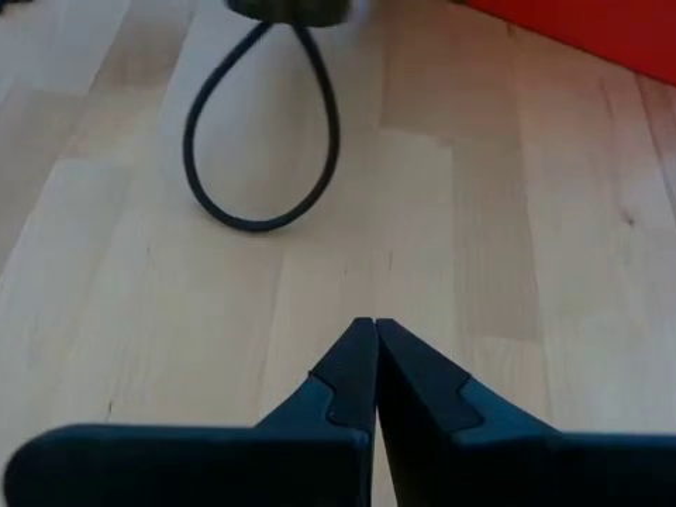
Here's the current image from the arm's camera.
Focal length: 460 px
Seen from the camera, which is farther off, the spot at pixel x=375, y=479 or the spot at pixel x=354, y=211? Return JSON. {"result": "spot at pixel x=354, y=211"}
Is the spot at pixel x=286, y=395 nearer the camera than the spot at pixel x=361, y=366, or is it the reverse? Return JSON. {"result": "spot at pixel x=361, y=366"}
Between the spot at pixel x=417, y=31 and the spot at pixel x=162, y=142, which is further from where the shot was taken? Return JSON. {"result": "spot at pixel x=417, y=31"}
What's the camera depth reading for the spot at pixel x=365, y=237? Give it in meters. Return JSON. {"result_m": 0.256}
how far between the spot at pixel x=417, y=31 and the spot at pixel x=354, y=211
Give it in meters. Return JSON. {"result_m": 0.170}
